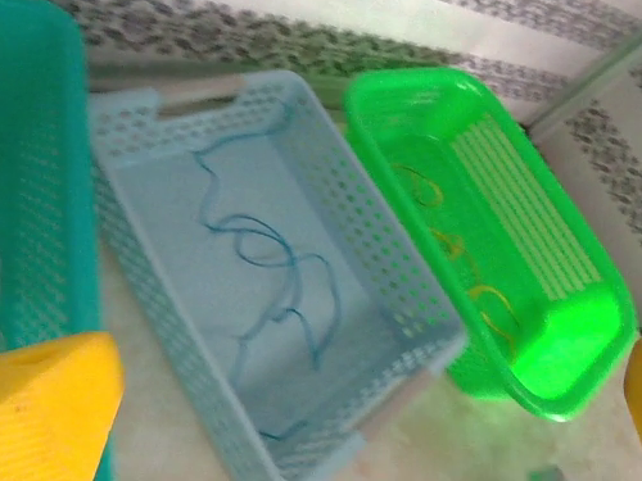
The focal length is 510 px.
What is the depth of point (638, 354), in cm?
9.1
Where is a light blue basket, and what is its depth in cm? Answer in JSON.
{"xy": [298, 178], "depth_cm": 51.5}
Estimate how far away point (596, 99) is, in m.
0.848
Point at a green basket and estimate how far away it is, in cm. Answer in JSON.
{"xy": [541, 298], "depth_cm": 62.7}
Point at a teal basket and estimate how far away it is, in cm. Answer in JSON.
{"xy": [27, 148], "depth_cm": 34.8}
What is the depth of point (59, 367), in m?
0.078
